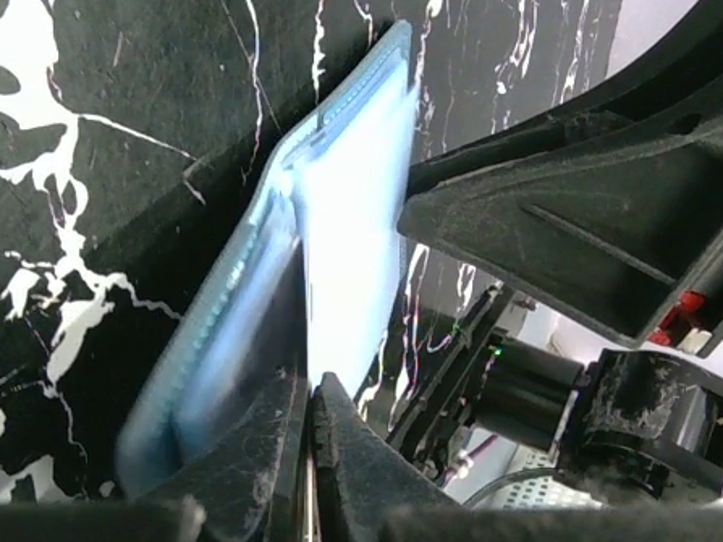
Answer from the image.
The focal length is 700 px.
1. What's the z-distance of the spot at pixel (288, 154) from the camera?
0.165 meters or so.
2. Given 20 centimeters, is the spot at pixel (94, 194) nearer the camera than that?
yes
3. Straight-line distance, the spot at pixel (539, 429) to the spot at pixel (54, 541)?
Roughly 0.420 meters.
